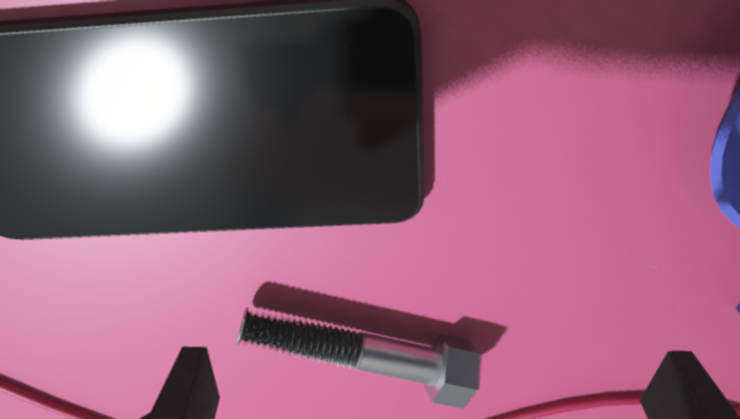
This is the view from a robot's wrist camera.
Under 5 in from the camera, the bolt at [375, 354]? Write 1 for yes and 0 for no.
0

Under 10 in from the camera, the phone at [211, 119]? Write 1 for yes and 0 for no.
1

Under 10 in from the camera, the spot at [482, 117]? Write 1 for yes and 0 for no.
1

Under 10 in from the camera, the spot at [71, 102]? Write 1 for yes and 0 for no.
1

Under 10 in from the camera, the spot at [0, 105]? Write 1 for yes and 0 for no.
1

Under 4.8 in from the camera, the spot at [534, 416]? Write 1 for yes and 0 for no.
0

